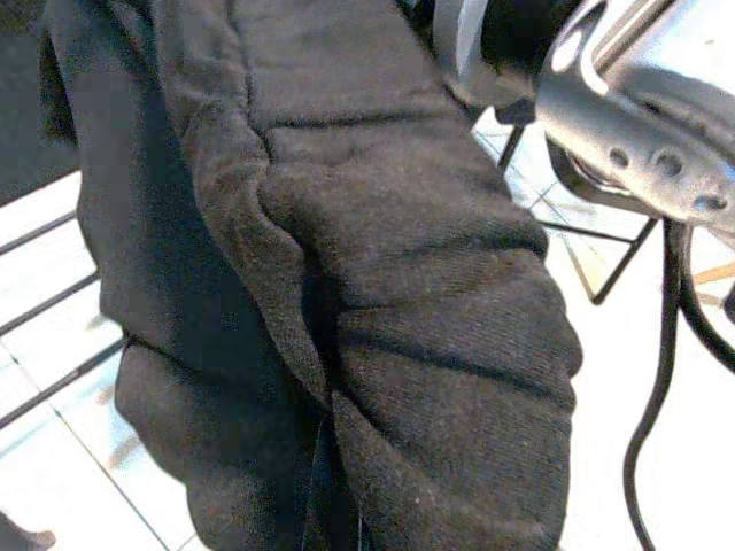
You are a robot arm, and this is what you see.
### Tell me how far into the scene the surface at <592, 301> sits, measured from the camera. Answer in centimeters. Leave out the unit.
110.2

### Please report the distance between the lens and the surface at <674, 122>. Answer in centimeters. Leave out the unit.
12.2

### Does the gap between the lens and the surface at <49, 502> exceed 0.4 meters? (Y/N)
Y.

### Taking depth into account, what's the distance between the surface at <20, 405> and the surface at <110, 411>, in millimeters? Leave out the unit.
135

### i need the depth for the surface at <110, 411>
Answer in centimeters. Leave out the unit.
74.6

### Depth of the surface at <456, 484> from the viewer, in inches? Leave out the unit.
2.6

